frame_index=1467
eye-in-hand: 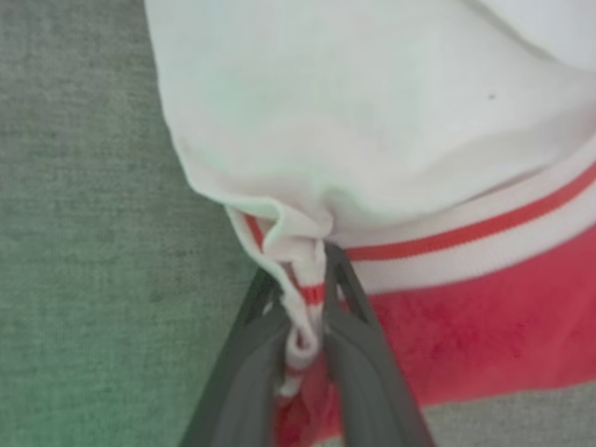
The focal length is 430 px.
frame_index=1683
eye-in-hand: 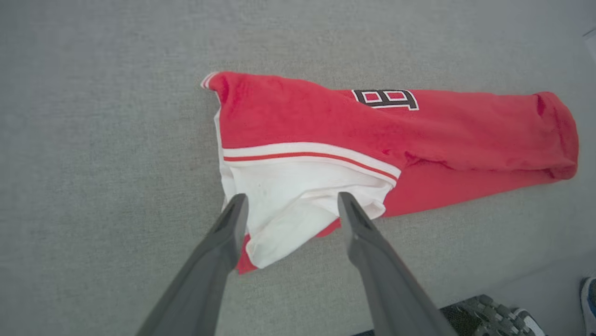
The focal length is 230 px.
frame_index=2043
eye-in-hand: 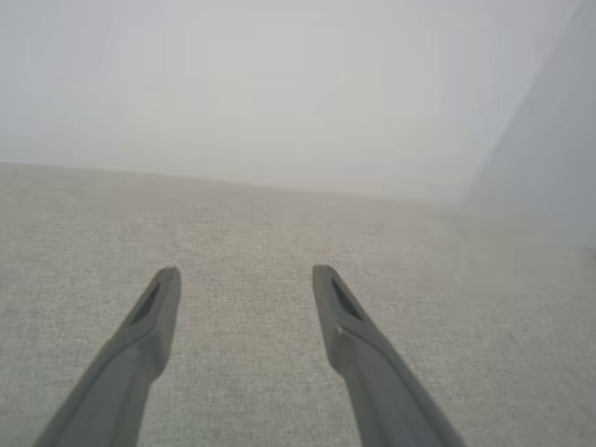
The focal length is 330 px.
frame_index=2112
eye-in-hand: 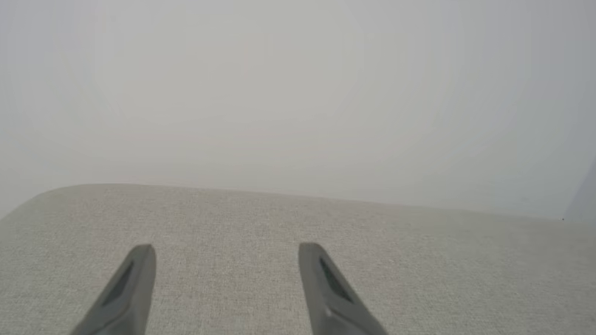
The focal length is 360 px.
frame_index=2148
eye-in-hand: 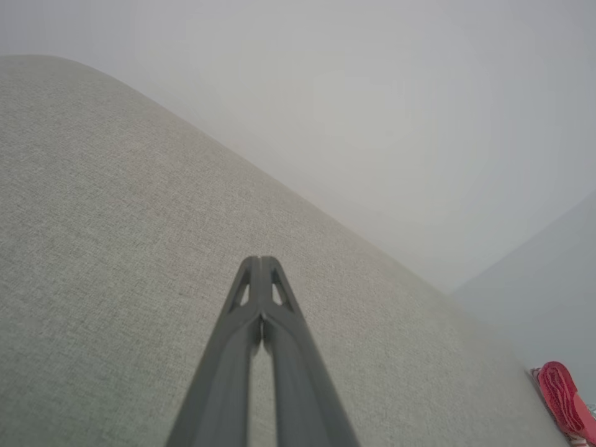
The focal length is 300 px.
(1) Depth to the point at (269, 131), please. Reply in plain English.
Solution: 64.4 cm.
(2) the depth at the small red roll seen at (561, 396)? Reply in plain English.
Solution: Its depth is about 47.6 cm.
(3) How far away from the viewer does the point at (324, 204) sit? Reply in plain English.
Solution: Somewhere near 72.9 cm.
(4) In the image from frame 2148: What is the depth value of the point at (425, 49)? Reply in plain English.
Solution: Looks like 57.1 cm.
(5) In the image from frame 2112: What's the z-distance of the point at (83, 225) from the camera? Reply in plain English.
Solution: Roughly 37.2 cm.
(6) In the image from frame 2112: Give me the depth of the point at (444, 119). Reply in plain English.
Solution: Around 72.6 cm.
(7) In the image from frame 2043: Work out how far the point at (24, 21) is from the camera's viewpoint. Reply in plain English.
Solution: 39.5 cm.
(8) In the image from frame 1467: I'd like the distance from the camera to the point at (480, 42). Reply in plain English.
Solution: About 8.7 cm.
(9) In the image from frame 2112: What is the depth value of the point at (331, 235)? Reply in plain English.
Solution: Looks like 40.7 cm.
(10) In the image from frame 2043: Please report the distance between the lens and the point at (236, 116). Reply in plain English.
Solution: Approximately 54.7 cm.
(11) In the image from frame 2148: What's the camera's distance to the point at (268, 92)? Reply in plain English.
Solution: Close to 60.6 cm.
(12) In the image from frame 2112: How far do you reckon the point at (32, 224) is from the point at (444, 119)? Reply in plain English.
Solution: Estimated: 69.0 cm.
